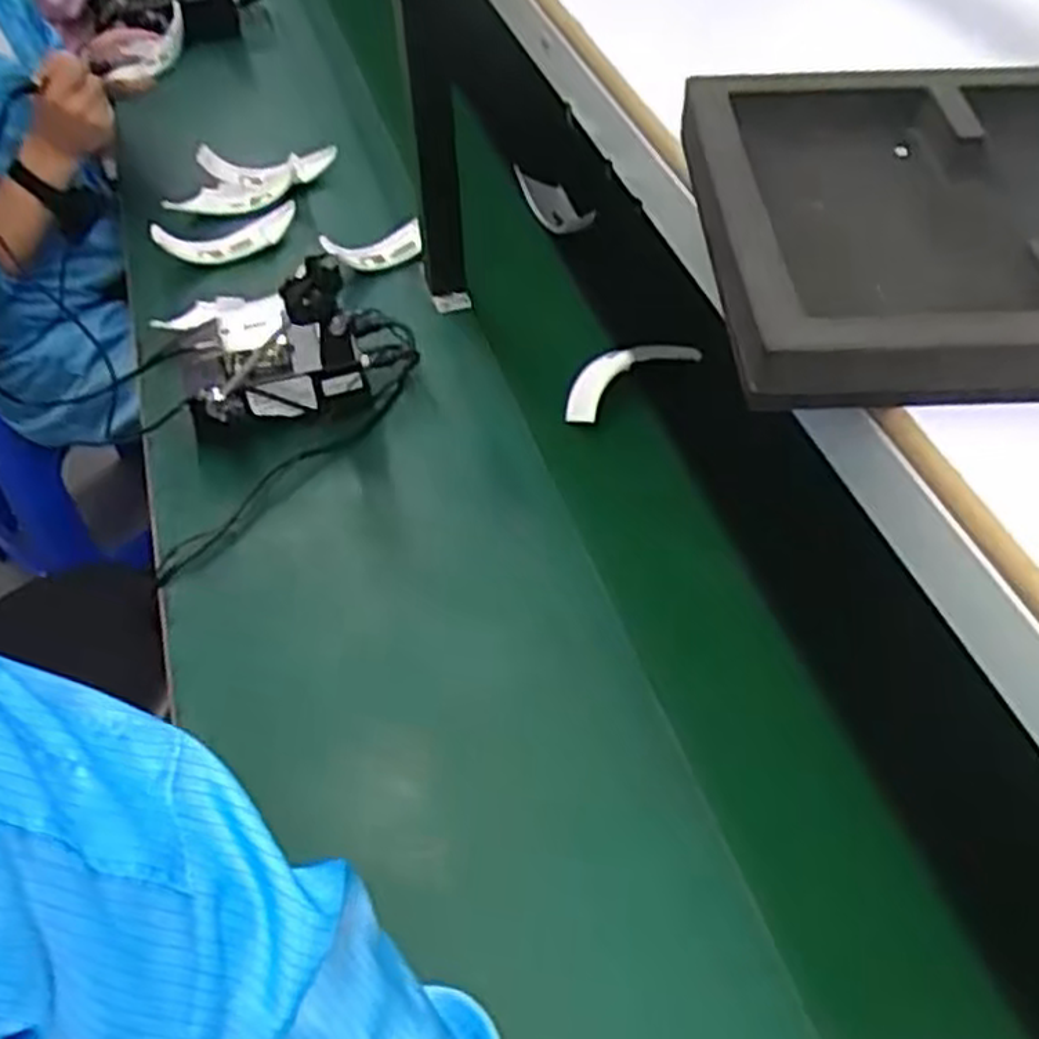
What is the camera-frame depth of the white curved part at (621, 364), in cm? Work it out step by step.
Edges: (566, 423), (693, 347)
Real size across the view ≈ 16.0 cm
Size in pixels = √((693 − 566)² + (423 − 347)²) = 148 px
Focal length ≈ 980 px
Depth = focal length × real size ÷ size in pixels = 980 × 16.0 ÷ 148 = 105.9 cm
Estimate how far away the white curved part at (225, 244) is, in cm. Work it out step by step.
Edges: (151, 241), (295, 215)
Real size across the view ≈ 18.5 cm
Size in pixels = √((295 − 151)² + (241 − 215)²) = 146 px
Depth = focal length × real size ÷ size in pixels = 980 × 18.5 ÷ 146 = 124.2 cm
